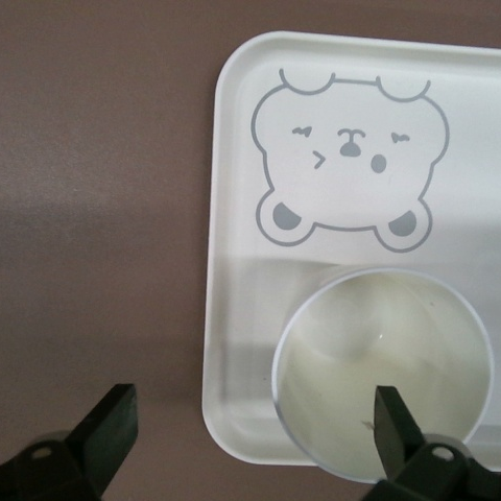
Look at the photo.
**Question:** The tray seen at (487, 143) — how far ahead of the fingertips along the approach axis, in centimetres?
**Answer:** 6.1 cm forward.

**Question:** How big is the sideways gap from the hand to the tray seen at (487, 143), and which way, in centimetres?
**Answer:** From here, 12.1 cm right.

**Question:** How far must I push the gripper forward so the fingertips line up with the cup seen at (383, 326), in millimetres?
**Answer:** 59 mm in the pointing direction.

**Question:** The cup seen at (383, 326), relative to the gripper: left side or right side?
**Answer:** It's right for the cup seen at (383, 326).

